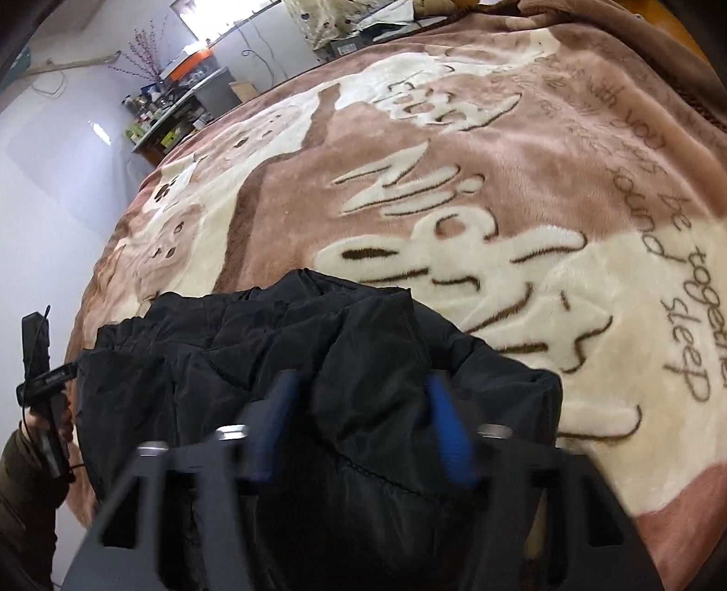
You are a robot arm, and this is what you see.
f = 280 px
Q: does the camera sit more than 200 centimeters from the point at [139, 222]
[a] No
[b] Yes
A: [a]
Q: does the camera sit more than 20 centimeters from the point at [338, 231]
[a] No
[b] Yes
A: [b]
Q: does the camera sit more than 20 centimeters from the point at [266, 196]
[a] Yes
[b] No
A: [a]
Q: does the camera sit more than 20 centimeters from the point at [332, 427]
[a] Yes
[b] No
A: [b]
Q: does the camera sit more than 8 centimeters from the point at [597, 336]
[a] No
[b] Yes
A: [b]
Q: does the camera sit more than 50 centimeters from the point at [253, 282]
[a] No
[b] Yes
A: [a]
